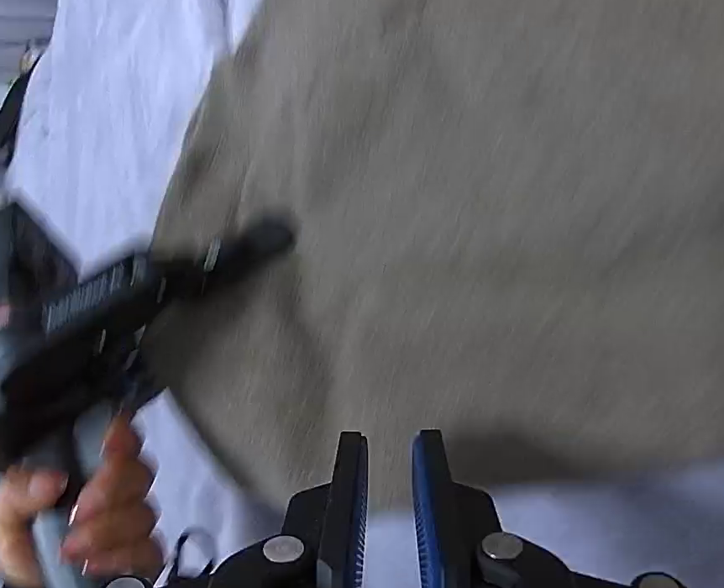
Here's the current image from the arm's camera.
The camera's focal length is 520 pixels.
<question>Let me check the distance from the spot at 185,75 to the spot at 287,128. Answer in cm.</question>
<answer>About 16.0 cm, straight-line.</answer>
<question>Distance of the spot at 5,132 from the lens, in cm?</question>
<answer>That's 113.0 cm.</answer>
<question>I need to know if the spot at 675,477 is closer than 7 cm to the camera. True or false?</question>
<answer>false</answer>
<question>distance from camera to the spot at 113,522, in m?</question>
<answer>Somewhere near 0.196 m.</answer>
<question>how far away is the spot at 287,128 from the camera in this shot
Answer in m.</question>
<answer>It's roughly 0.240 m from the lens.</answer>
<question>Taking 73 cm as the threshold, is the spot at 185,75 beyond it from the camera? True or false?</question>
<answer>false</answer>
